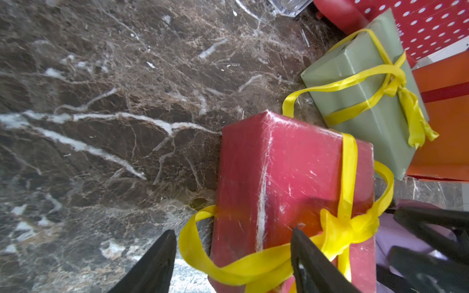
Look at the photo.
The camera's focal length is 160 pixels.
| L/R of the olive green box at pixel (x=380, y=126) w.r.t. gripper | Right |
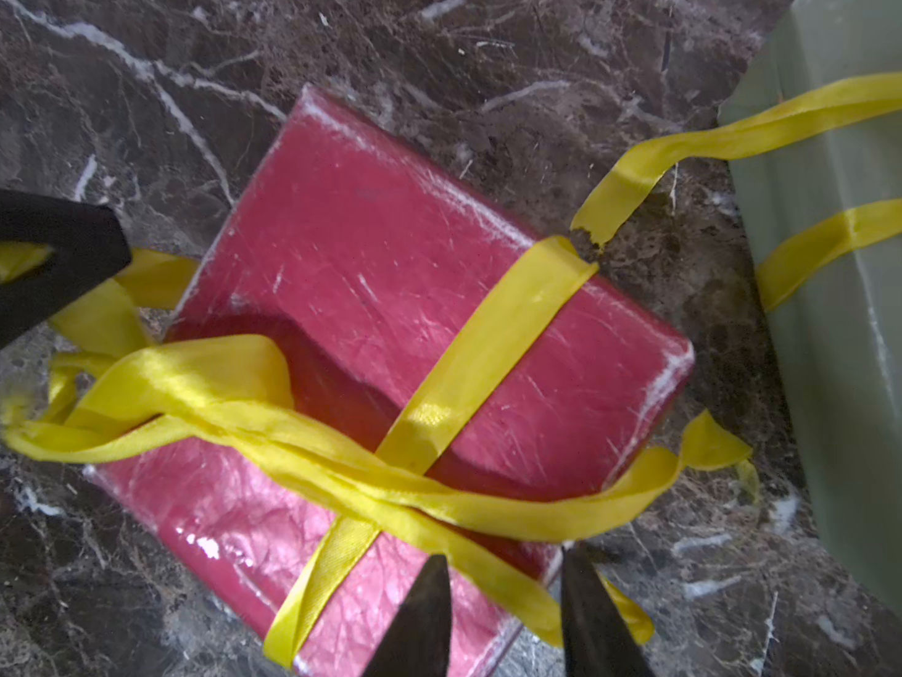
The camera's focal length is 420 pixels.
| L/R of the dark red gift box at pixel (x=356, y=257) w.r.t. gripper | Left |
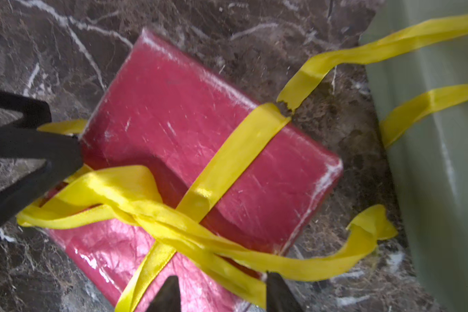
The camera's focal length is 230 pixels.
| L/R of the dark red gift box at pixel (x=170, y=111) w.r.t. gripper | Left |
